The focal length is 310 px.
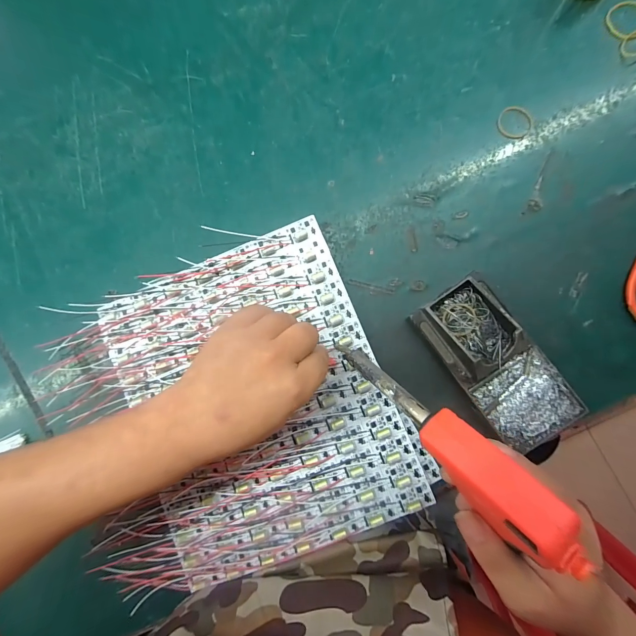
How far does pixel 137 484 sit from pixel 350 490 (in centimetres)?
17.8

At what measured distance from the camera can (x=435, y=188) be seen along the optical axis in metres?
0.32

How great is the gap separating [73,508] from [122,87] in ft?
1.42

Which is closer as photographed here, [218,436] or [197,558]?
[218,436]

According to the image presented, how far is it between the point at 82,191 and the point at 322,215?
11.08 inches

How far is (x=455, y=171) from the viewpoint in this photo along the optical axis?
0.32 m

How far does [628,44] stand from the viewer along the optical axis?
1.040 ft

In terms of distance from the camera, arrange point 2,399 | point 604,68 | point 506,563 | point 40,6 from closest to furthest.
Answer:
point 506,563 → point 604,68 → point 2,399 → point 40,6

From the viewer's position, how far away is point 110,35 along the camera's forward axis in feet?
1.26

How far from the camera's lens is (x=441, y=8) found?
342mm

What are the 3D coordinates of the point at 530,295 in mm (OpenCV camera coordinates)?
(204, -22, 302)

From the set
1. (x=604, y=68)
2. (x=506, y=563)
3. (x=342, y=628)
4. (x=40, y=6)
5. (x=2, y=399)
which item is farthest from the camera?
(x=40, y=6)

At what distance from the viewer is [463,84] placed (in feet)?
1.08

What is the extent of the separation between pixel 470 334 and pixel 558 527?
165 millimetres

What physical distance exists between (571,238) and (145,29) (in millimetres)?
535

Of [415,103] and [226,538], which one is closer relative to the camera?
[226,538]

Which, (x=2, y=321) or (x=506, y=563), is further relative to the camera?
(x=2, y=321)

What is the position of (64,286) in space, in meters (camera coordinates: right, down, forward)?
(-0.287, -0.036, 0.356)

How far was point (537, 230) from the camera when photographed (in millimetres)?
308

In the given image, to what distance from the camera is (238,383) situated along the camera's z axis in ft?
0.67

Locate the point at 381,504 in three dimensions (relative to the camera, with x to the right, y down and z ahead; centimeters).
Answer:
(5.7, 16.9, 28.5)

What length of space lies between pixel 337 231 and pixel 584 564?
0.976 ft

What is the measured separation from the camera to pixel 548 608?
0.19 meters
